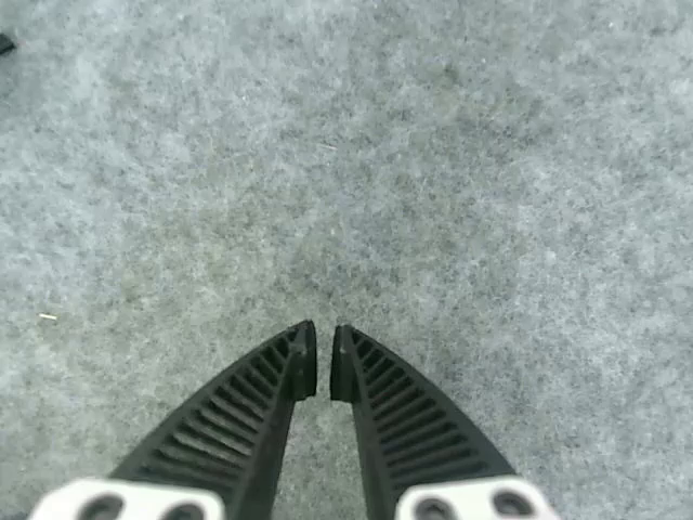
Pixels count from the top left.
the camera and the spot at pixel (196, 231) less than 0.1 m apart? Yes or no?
No.
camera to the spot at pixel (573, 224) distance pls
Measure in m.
0.141
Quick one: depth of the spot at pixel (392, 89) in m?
0.141
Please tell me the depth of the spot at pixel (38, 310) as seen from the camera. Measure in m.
0.132
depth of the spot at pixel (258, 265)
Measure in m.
0.135
